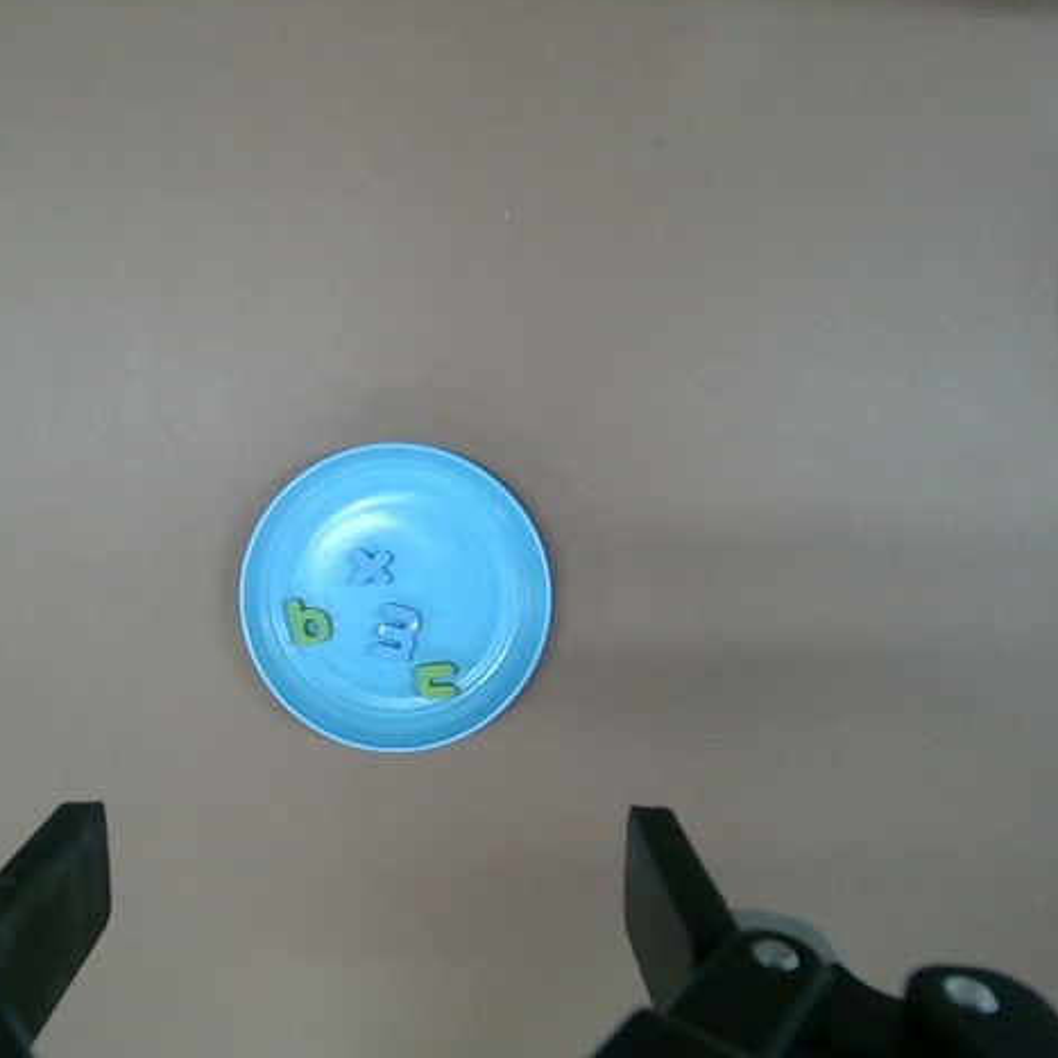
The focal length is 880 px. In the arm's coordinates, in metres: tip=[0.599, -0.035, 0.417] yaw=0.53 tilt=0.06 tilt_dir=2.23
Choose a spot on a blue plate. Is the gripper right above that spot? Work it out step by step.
Blue plate: at (397, 572)
Where the gripper would land: (413, 601)
Offset right in the picture ≈ -0.009 m
Offset up in the picture ≈ 0.019 m
Picture right, in the arm's axes = (cos(yaw), sin(yaw)) = (cos(0.53), sin(0.53)) = (0.863, 0.506)
Picture up, in the arm's axes = (-sin(yaw), cos(yaw)) = (-0.506, 0.863)
Move = offset right × picture right + offset up × picture up = -0.009 × (0.863, 0.506) + 0.019 × (-0.506, 0.863) = (-0.017, 0.012) m
Goal = tip + move = (0.599, -0.035) + (-0.017, 0.012) = (0.582, -0.023) m
Length of the move = √((-0.017)² + 0.012²) = 0.021 m
Lined up (within 0.02 m)? 0.021 ≥ 0.02, so no
